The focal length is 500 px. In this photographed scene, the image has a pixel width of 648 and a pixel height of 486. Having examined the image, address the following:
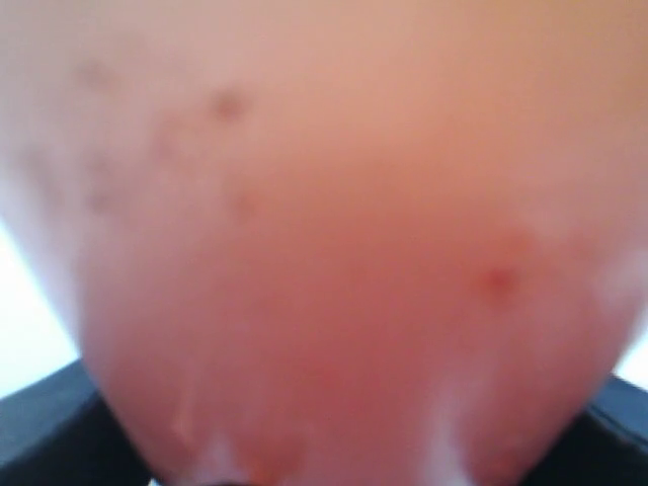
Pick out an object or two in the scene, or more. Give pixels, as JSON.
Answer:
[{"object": "blurred bottle", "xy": [334, 254]}]

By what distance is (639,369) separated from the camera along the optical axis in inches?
6.10

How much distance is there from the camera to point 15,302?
0.172 meters
